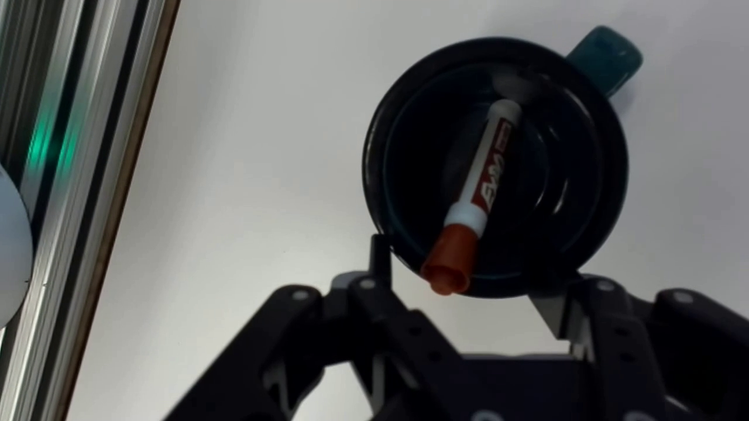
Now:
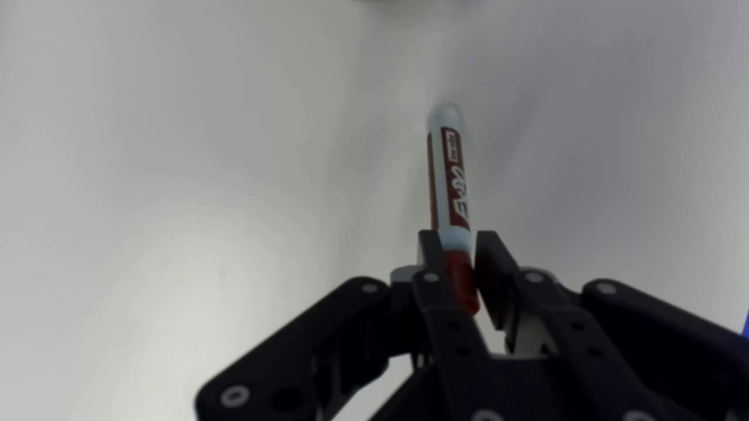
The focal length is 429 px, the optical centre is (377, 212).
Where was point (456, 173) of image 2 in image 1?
moved
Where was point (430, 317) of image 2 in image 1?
on the gripper
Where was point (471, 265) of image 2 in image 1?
on the gripper
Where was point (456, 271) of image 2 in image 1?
on the gripper
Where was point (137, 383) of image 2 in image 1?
out of view
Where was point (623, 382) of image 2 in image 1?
on the gripper
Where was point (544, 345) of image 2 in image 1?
on the gripper
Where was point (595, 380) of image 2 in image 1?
on the gripper
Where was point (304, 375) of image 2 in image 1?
on the gripper
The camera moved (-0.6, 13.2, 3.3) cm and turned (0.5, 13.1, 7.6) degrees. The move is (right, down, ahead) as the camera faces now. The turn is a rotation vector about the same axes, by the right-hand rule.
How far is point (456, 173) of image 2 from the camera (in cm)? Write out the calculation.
Same point in image 1: it moved, so can't triangulate
Estimated depth ≈ 19.9 cm
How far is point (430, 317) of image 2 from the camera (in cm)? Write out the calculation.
Same point in image 1: it moves with the camera, so can't triangulate
Estimated depth ≈ 10.1 cm
